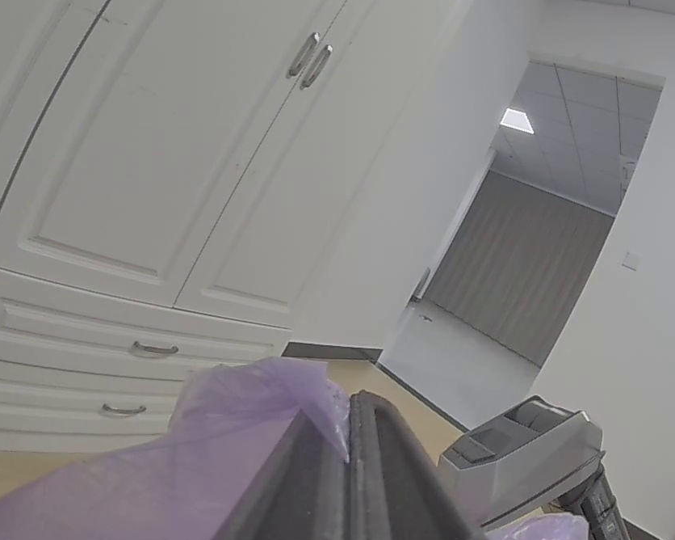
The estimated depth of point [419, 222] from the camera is 252 cm.
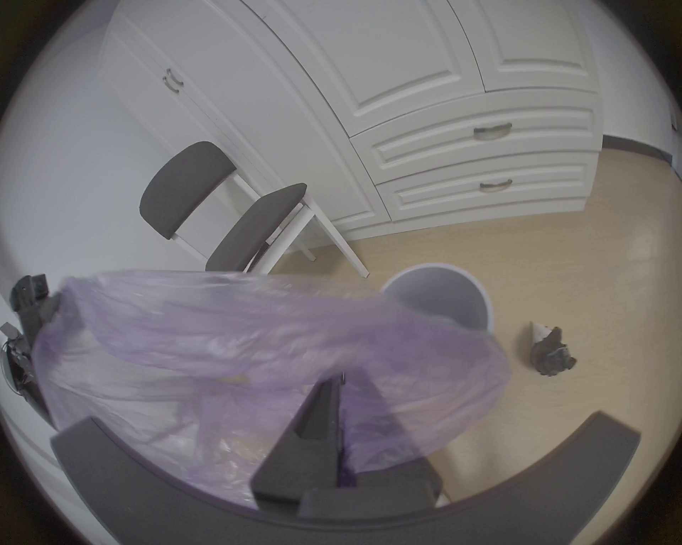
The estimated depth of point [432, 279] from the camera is 37 cm.
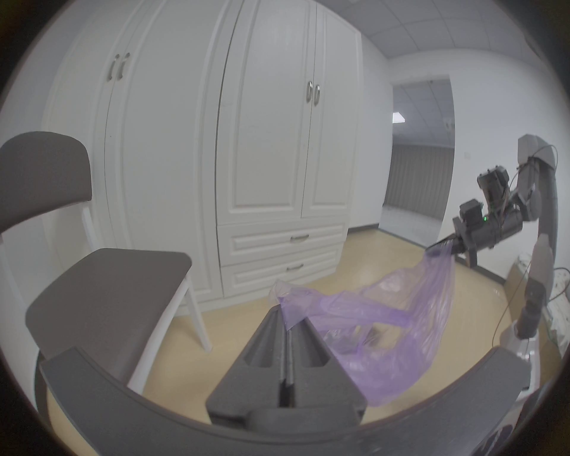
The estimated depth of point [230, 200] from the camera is 56 cm.
